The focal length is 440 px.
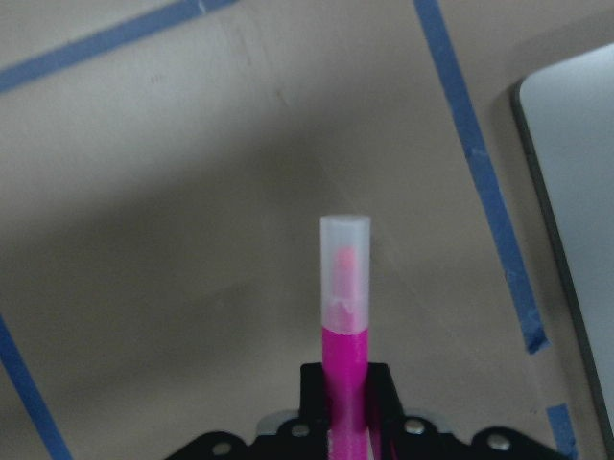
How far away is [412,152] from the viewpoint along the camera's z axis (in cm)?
20.2

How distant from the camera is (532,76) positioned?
190 mm

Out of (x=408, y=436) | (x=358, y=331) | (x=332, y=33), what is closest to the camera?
(x=408, y=436)

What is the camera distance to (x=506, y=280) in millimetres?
210

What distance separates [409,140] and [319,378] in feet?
0.373

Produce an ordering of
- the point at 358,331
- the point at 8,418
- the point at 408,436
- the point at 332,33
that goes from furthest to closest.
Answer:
the point at 8,418 → the point at 332,33 → the point at 358,331 → the point at 408,436

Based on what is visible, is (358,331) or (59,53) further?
(59,53)

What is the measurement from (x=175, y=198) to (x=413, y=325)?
0.127m

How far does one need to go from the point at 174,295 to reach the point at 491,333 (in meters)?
0.153

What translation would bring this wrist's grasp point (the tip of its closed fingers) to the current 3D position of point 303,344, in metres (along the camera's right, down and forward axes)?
(-0.015, -0.003, 0.055)

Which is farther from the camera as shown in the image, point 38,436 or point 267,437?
point 38,436

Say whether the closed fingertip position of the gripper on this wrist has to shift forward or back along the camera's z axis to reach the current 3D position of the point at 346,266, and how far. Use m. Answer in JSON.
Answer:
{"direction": "back", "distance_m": 0.021}

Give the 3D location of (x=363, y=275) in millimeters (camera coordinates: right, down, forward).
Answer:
(17, 14, 142)

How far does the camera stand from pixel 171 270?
210 mm

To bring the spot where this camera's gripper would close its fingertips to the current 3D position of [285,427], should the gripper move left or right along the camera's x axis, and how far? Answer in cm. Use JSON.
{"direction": "left", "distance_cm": 1.9}

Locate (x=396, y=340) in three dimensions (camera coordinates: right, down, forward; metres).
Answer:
(0.042, 0.053, 0.214)

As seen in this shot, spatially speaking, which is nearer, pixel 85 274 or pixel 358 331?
pixel 358 331

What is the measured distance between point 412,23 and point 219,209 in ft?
0.390

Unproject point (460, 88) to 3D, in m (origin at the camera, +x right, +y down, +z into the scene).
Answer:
(0.067, -0.064, 0.198)

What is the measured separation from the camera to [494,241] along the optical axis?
0.207 m

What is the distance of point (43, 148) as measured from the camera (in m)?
0.202

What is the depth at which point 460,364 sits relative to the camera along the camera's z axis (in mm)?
216

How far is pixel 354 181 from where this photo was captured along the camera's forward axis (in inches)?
8.01

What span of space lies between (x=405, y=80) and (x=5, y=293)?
0.211m

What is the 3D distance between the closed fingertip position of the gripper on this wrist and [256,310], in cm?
6.7

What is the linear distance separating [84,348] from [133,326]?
1.06 inches

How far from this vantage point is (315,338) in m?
0.214
